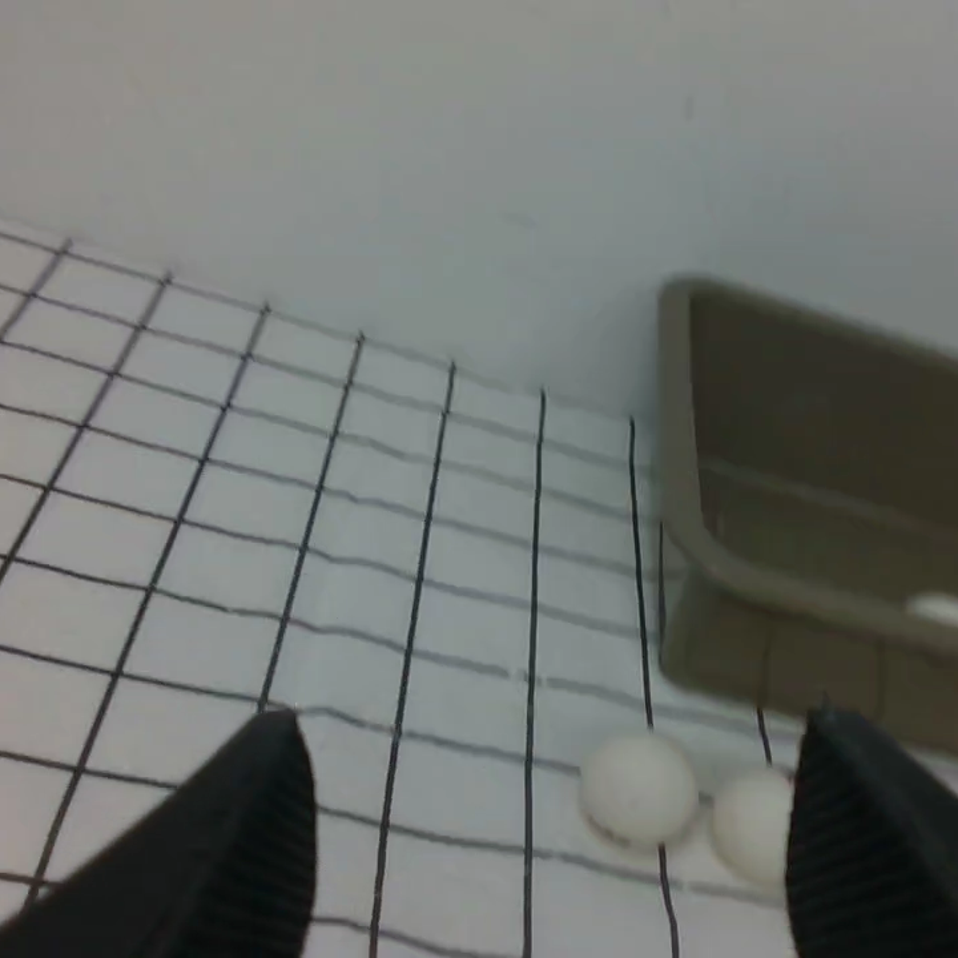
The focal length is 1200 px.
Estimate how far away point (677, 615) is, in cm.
45.4
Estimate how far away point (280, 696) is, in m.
0.410
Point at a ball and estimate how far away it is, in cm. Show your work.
Position in the image: (638, 773)
Endpoints: (581, 810), (693, 773)
Span in the image = √((693 − 581)² + (810 − 773)²) = 118 px
Actual span ≈ 3.9 cm
Distance from the camera = focal length × actual span / span in the image = 1200 × 3.9 / 118 = 39.7 cm
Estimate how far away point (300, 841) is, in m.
0.106
